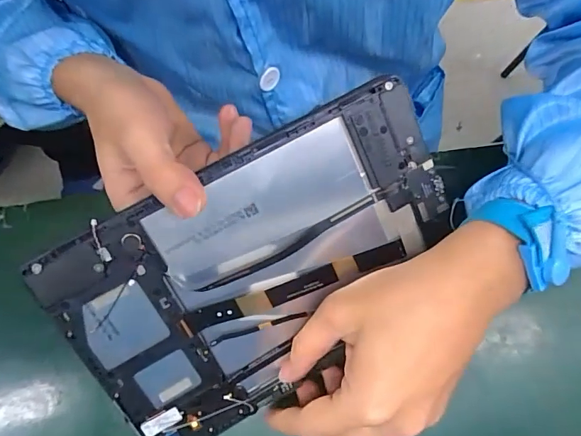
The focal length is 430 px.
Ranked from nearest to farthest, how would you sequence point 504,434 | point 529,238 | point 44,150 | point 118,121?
point 529,238 → point 118,121 → point 504,434 → point 44,150

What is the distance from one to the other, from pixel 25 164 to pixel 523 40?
51.54 inches

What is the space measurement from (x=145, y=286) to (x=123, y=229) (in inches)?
1.42

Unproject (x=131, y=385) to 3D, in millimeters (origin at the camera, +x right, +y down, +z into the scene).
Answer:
(-94, 100, 259)

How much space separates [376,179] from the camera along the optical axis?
268 mm

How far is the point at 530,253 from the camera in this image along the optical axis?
0.219 m

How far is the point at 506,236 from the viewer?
219 mm

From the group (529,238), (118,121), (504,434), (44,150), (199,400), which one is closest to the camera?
(529,238)

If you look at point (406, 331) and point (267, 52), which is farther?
point (267, 52)

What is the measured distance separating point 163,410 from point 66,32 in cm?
26.7

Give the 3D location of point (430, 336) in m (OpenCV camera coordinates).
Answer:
(0.072, 0.060, 0.219)

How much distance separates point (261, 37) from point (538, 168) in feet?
0.661

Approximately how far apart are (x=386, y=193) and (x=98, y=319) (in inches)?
7.31

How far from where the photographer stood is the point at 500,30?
3.796 ft

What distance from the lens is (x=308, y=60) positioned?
1.151 feet

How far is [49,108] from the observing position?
32.4cm

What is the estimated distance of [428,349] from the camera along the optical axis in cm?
21.9

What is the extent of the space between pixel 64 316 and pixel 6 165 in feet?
3.402

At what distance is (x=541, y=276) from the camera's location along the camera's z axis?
0.222 m

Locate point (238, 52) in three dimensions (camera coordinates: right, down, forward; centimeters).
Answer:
(-3.7, -12.1, 31.5)

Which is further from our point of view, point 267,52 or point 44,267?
point 267,52

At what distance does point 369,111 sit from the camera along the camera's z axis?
25.7 centimetres
